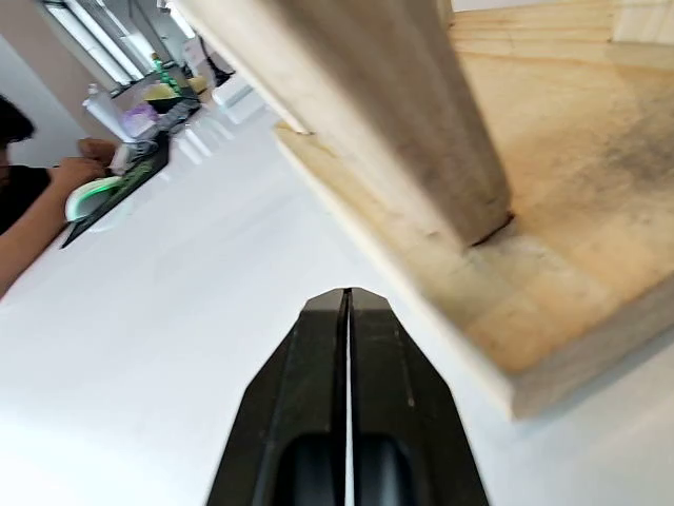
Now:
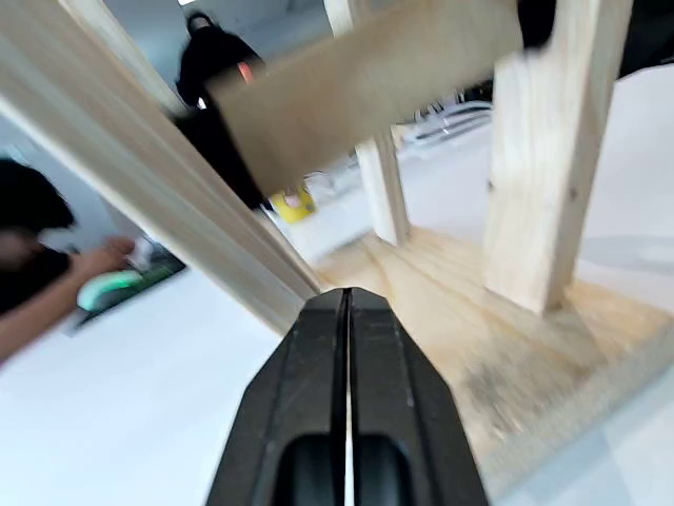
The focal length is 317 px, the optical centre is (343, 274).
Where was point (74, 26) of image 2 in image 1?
out of view
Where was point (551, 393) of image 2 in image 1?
out of view
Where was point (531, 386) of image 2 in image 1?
out of view
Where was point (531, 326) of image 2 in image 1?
out of view
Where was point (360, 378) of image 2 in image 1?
on the gripper
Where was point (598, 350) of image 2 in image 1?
out of view
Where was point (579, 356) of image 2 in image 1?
out of view
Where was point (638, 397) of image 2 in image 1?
out of view
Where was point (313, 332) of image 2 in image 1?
on the gripper
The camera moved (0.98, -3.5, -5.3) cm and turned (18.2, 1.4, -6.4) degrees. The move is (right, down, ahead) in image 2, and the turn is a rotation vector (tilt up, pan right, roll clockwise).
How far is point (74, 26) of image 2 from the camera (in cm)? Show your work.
Match in image 1: out of view, so can't triangulate
Estimated depth ≈ 6.3 cm
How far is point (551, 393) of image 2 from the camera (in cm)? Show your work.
Match in image 1: out of view, so can't triangulate
Estimated depth ≈ 11.9 cm
